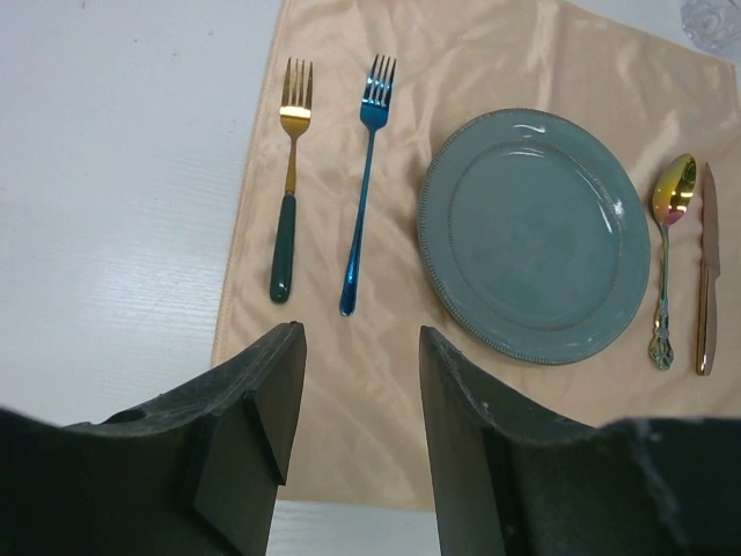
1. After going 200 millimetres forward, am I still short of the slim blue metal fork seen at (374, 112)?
yes
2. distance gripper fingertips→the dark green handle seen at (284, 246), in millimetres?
200 millimetres in a straight line.
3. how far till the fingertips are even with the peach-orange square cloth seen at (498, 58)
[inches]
Close to 13.7 inches.
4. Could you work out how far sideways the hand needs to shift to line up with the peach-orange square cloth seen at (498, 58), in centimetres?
From here, 11.5 centimetres right.
